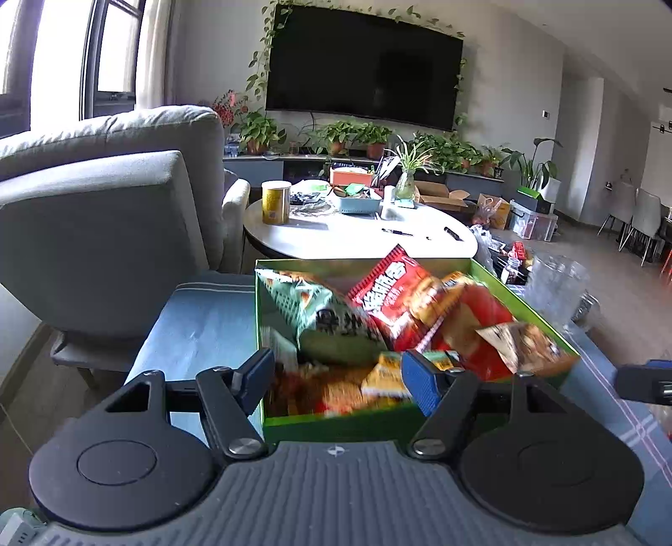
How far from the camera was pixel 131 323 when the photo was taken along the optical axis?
0.615m

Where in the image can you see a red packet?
(391, 294)

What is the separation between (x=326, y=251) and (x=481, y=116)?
2.641 metres

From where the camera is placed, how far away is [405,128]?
241.0cm

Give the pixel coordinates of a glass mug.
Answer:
(555, 286)

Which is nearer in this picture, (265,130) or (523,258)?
(523,258)

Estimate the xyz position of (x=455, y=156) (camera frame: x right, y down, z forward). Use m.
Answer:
(1.026, -1.076, 2.414)

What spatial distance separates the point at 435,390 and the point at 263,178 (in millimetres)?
2334

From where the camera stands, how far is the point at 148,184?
341 millimetres

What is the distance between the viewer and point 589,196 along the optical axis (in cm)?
311.9

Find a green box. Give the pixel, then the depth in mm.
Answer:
(336, 424), 172 mm

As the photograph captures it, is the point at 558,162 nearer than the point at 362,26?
No

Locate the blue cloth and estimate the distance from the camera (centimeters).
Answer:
(197, 328), 32.6 centimeters

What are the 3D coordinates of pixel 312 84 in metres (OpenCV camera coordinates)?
(-0.177, -1.524, 2.084)

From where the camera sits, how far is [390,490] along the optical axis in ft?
0.157

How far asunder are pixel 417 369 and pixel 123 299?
0.622 meters

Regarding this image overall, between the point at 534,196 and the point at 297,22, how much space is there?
2.413m

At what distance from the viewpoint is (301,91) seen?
2.100 m

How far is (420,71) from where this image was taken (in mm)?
2140

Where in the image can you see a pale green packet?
(327, 319)

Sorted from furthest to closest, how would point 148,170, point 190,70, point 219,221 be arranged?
point 190,70 → point 219,221 → point 148,170

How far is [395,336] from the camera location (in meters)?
0.264

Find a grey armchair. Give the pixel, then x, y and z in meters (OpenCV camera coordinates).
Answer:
(104, 235), at (-0.355, -0.071, 0.386)
